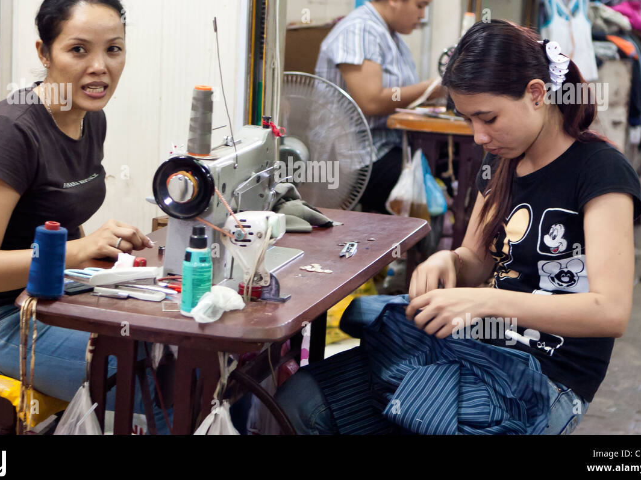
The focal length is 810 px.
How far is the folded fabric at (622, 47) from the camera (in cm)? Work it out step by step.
Edge pixels: (609, 34), (636, 58)
True size ~ 25.9 cm
Apparent size = sqrt((636 - 609)**2 + (58 - 34)**2) = 36 px
Distance = focal length * true size / apparent size = 810 * 25.9 / 36 = 582.8 cm
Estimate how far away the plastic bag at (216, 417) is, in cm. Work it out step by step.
Edge pixels: (193, 433), (239, 433)
True size ~ 8.8 cm
Apparent size = 239 - 193 = 46 px
Distance = focal length * true size / apparent size = 810 * 8.8 / 46 = 155.0 cm
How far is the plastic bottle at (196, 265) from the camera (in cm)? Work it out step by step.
Edge pixels: (194, 226), (190, 315)
True size ~ 17.1 cm
Apparent size = sqrt((194 - 190)**2 + (315 - 226)**2) = 89 px
Distance = focal length * true size / apparent size = 810 * 17.1 / 89 = 155.6 cm
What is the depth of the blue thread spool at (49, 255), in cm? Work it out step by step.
Edge pixels: (49, 221), (44, 299)
True size ~ 15.2 cm
Apparent size = sqrt((49 - 44)**2 + (299 - 221)**2) = 78 px
Distance = focal length * true size / apparent size = 810 * 15.2 / 78 = 157.8 cm
